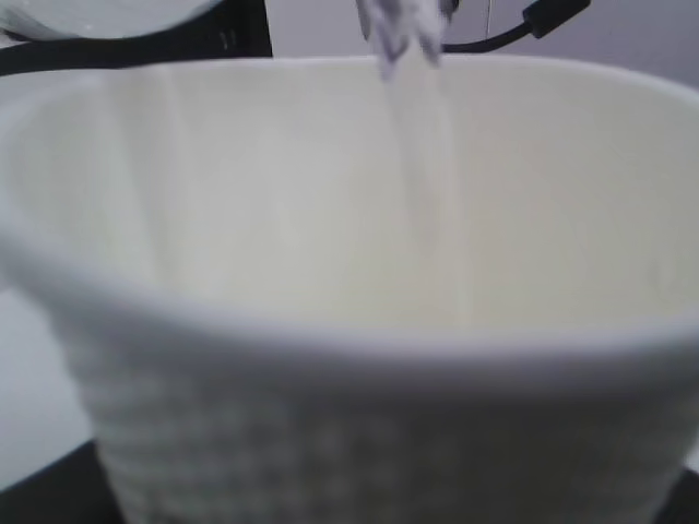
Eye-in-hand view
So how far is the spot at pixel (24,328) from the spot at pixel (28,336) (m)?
0.015 m

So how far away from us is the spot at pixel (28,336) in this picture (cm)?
42.6 cm

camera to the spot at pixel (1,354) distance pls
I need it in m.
0.407 m

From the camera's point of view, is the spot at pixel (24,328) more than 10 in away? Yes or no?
yes

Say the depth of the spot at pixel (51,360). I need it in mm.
399 mm

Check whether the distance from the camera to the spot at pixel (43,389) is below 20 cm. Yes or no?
no

